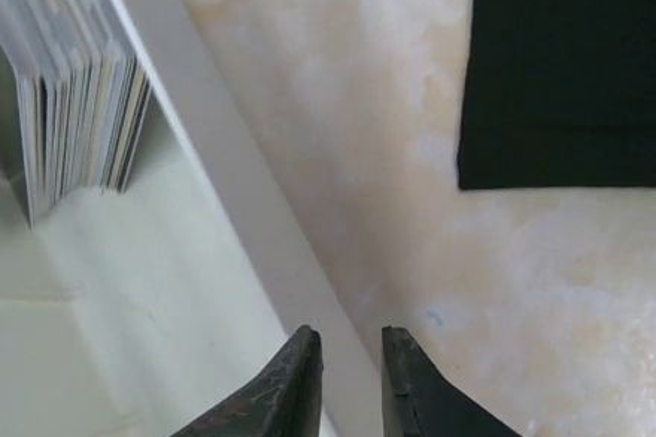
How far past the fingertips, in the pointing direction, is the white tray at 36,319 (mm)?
roughly 49 millimeters
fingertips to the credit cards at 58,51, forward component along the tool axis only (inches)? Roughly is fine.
roughly 3 inches
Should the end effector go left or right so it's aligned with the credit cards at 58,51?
left
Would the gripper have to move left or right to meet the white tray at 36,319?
left
